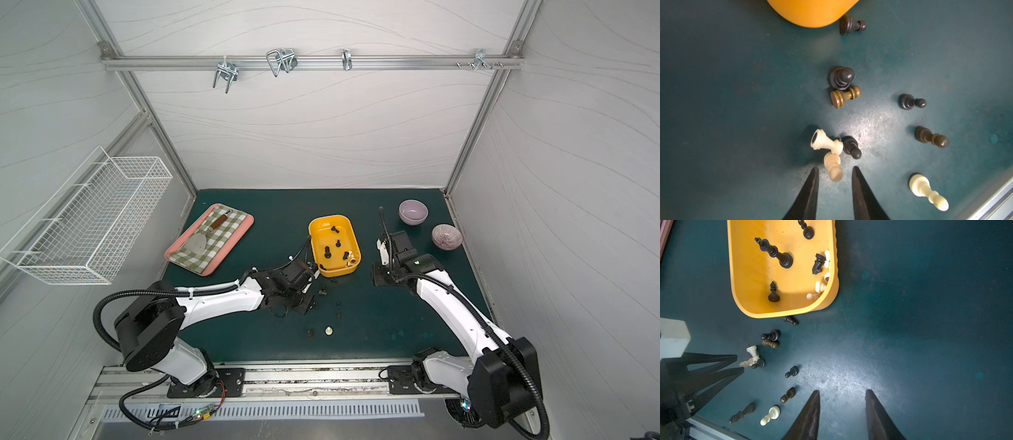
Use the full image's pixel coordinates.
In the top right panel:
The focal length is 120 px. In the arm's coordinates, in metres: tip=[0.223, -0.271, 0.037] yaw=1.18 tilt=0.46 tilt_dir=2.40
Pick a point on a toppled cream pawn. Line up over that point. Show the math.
Toppled cream pawn: pixel (833, 167)
Going straight down, the gripper lands at: (834, 175)
Gap right in the image ≈ -0.001 m
Gap up in the image ≈ 0.004 m
Image right, in the arm's axes = (cos(yaw), sin(yaw)) = (cos(1.18), sin(1.18)) = (0.381, 0.925)
Image up, in the arm's axes = (-sin(yaw), cos(yaw)) = (-0.925, 0.381)
Move = gap right · image right + gap up · image up = -0.001 · (0.381, 0.925) + 0.004 · (-0.925, 0.381) = (-0.004, 0.001) m
Target = tip + move = (0.223, -0.271) + (-0.004, 0.001) = (0.219, -0.270) m
Length of the move = √((-0.004)² + 0.001²) = 0.004 m
Already lined up (within 0.02 m)? 0.004 < 0.02, so yes
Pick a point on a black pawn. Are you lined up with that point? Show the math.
Black pawn: pixel (851, 147)
Going straight down, the gripper lands at: (834, 175)
Gap right in the image ≈ 0.018 m
Gap up in the image ≈ 0.015 m
Image right, in the arm's axes = (cos(yaw), sin(yaw)) = (cos(1.18), sin(1.18)) = (0.381, 0.925)
Image up, in the arm's axes = (-sin(yaw), cos(yaw)) = (-0.925, 0.381)
Move = gap right · image right + gap up · image up = 0.018 · (0.381, 0.925) + 0.015 · (-0.925, 0.381) = (-0.007, 0.022) m
Target = tip + move = (0.223, -0.271) + (-0.007, 0.022) = (0.216, -0.249) m
Length of the move = √((-0.007)² + 0.022²) = 0.023 m
Lined up (within 0.02 m)? 0.023 ≥ 0.02, so no
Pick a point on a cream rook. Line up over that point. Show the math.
Cream rook: pixel (825, 141)
Going straight down, the gripper lands at: (834, 175)
Gap right in the image ≈ -0.006 m
Gap up in the image ≈ 0.022 m
Image right, in the arm's axes = (cos(yaw), sin(yaw)) = (cos(1.18), sin(1.18)) = (0.381, 0.925)
Image up, in the arm's axes = (-sin(yaw), cos(yaw)) = (-0.925, 0.381)
Move = gap right · image right + gap up · image up = -0.006 · (0.381, 0.925) + 0.022 · (-0.925, 0.381) = (-0.023, 0.003) m
Target = tip + move = (0.223, -0.271) + (-0.023, 0.003) = (0.200, -0.268) m
Length of the move = √((-0.023)² + 0.003²) = 0.023 m
Already lined up (within 0.02 m)? 0.023 ≥ 0.02, so no
